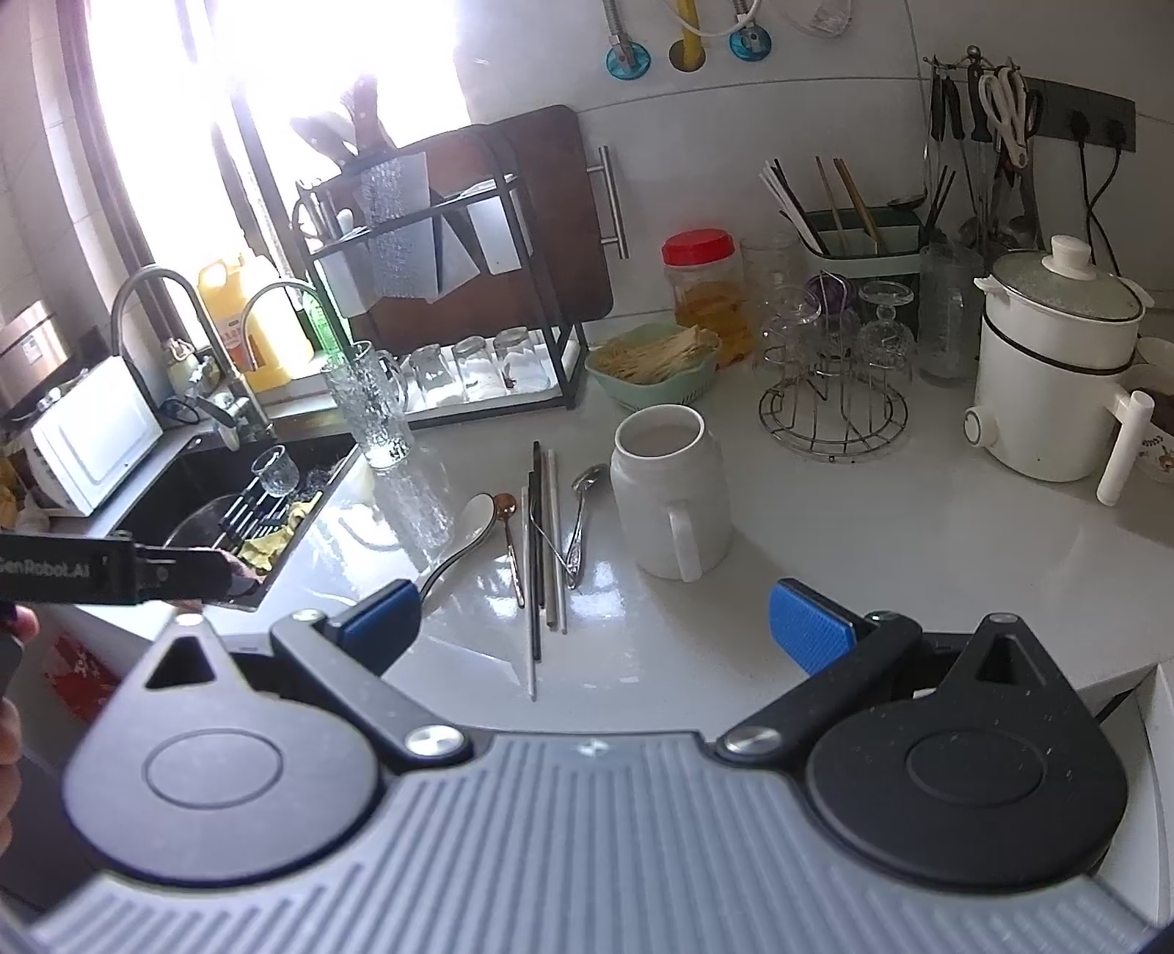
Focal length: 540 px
Q: Suppose you stand behind the camera facing the same way. Which shoulder, left or right, is the white electric pot at pixel column 1050, row 375 closer to?
A: right
Q: If a laser pointer's dot moved from the white ceramic spoon at pixel column 463, row 540 to the white mug on a screen displaying this picture, would it travel left or right?
A: right
Q: Suppose the picture is shown in a mirror. Does the green utensil holder at pixel column 863, row 239 then appear on the right?
A: no
Q: In a depth map where nearer surfaces are rendered brighter, which of the white mug or the metal spoon at pixel column 588, row 478 would appear brighter?
A: the white mug
